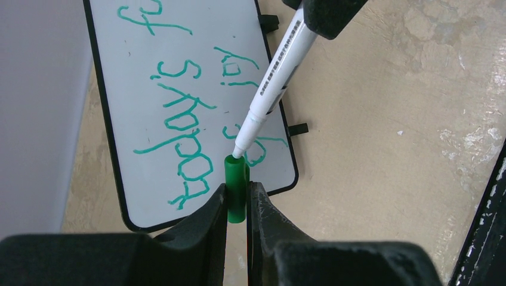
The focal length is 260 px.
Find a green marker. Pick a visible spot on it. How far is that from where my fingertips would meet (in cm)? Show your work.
Where the fingertips would meet: at (243, 188), depth ≈ 14.8 cm
Green marker: at (236, 166), depth ≈ 13.0 cm
Ahead = object depth − fingertip depth = 13.0 − 14.8 = -1.8 cm
Right of the fingertips ≈ -0.2 cm
Down from the fingertips ≈ -1.4 cm
Distance = √(ahead² + right² + down²) = √((-1.8)² + (-0.2)² + (-1.4)²) = 2.3 cm
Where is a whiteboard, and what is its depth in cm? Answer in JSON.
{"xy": [179, 53], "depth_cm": 28.6}
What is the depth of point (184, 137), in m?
0.27
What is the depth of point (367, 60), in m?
0.32
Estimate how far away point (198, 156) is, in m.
0.28
